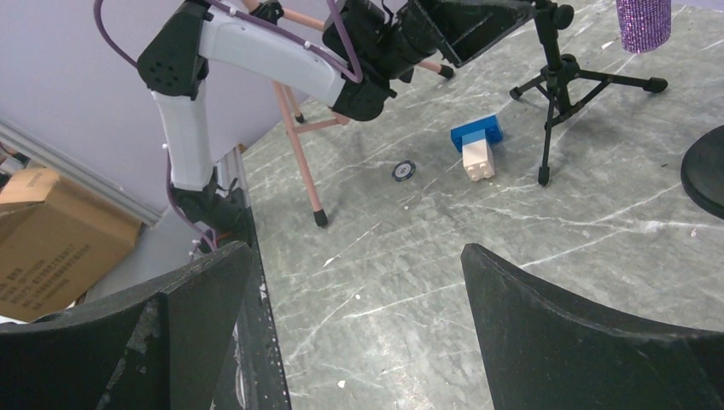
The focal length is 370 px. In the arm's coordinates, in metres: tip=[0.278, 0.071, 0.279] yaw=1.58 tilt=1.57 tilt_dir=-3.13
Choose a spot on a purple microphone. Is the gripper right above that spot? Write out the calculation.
Purple microphone: pixel (645, 26)
Spot straight below the gripper: (518, 396)
Error right in the image: about 0.203 m
Error up in the image: about 0.243 m
Image right, in the arm's axes = (cos(yaw), sin(yaw)) = (cos(1.58), sin(1.58)) = (-0.009, 1.000)
Image up, in the arm's axes = (-sin(yaw), cos(yaw)) = (-1.000, -0.009)
Move = error right * image right + error up * image up = 0.203 * (-0.009, 1.000) + 0.243 * (-1.000, -0.009) = (-0.245, 0.201) m
Target = tip + move = (0.278, 0.071) + (-0.245, 0.201) = (0.033, 0.272) m
Distance to move = sqrt((-0.245)^2 + 0.201^2) = 0.317 m
Lined up (within 0.02 m)? 0.317 >= 0.02, so no
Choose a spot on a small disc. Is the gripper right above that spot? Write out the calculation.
Small disc: pixel (403, 171)
Spot straight below the gripper: (518, 396)
Error right in the image: about -0.094 m
Error up in the image: about 0.332 m
Image right, in the arm's axes = (cos(yaw), sin(yaw)) = (cos(1.58), sin(1.58)) = (-0.009, 1.000)
Image up, in the arm's axes = (-sin(yaw), cos(yaw)) = (-1.000, -0.009)
Move = error right * image right + error up * image up = -0.094 * (-0.009, 1.000) + 0.332 * (-1.000, -0.009) = (-0.331, -0.097) m
Target = tip + move = (0.278, 0.071) + (-0.331, -0.097) = (-0.053, -0.026) m
Distance to move = sqrt((-0.331)^2 + (-0.097)^2) = 0.345 m
Lined up (within 0.02 m)? 0.345 >= 0.02, so no
